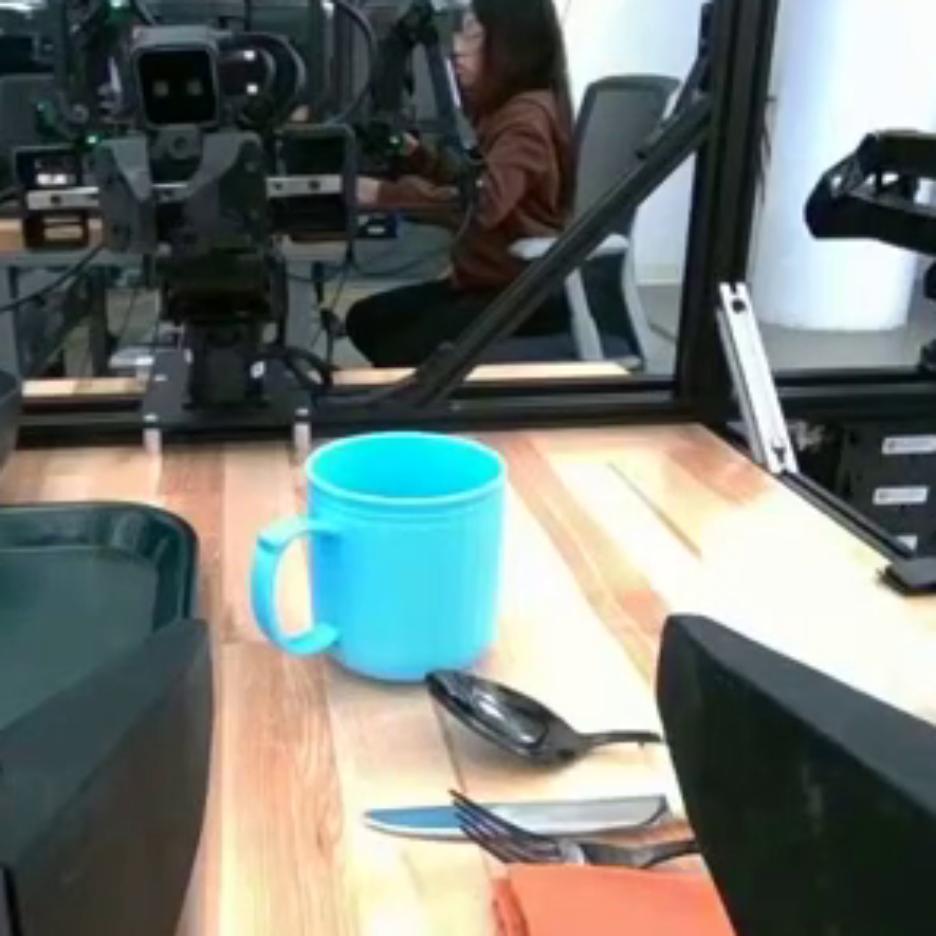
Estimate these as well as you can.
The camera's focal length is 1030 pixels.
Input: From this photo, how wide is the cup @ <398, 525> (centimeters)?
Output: 10.4 cm.
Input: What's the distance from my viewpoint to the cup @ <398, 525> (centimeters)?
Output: 40.8 cm.
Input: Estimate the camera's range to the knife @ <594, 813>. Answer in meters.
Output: 0.364 m.
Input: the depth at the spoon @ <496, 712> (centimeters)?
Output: 39.3 cm.
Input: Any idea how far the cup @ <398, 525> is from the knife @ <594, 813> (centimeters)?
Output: 12.9 cm.
